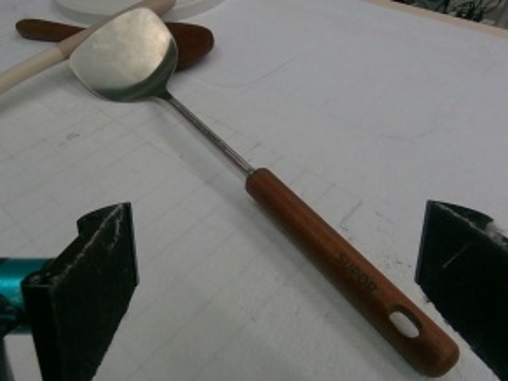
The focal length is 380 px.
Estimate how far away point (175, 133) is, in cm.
26.4
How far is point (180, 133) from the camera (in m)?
0.264
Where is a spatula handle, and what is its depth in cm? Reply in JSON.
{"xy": [348, 263], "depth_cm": 16.9}
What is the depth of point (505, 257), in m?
0.071
